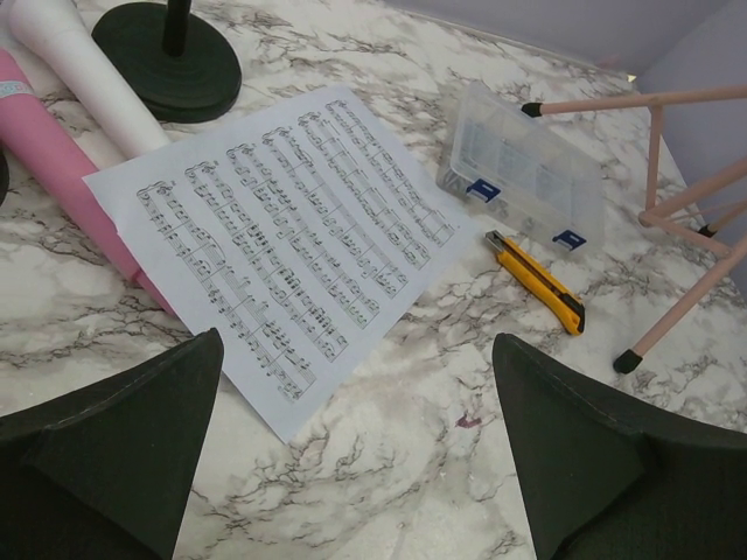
The z-distance from the camera to the pink mic near (32, 134) is 0.282 m.
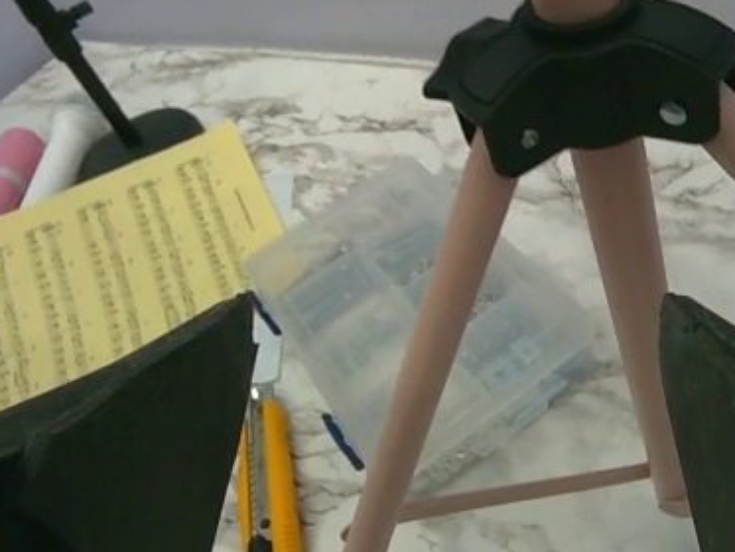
The z-distance from the camera to the black clamp near (548, 89) is 0.165 m.
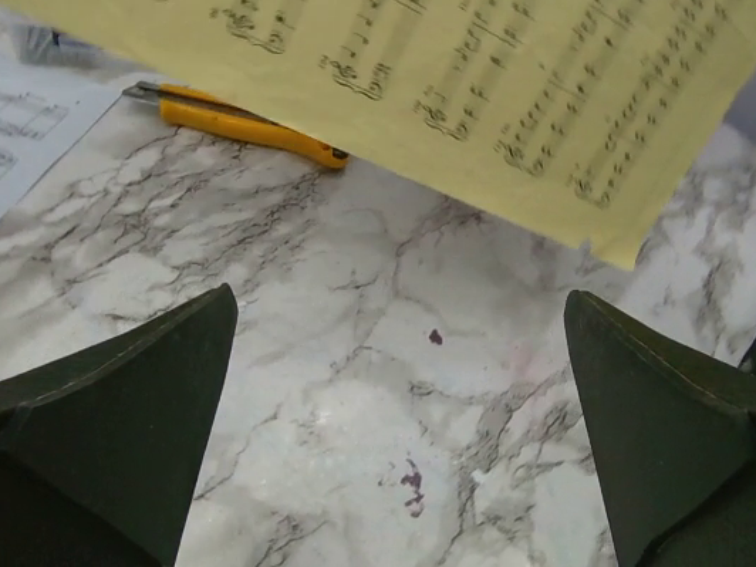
The z-distance from the camera to the yellow sheet-music page near (535, 49) is 0.233 m.
